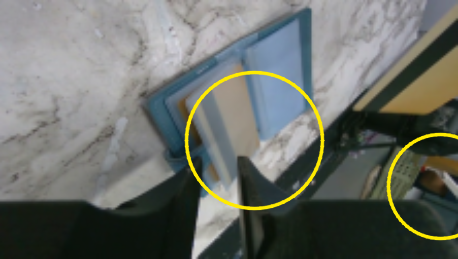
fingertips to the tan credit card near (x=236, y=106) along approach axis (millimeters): 47
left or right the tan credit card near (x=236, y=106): right
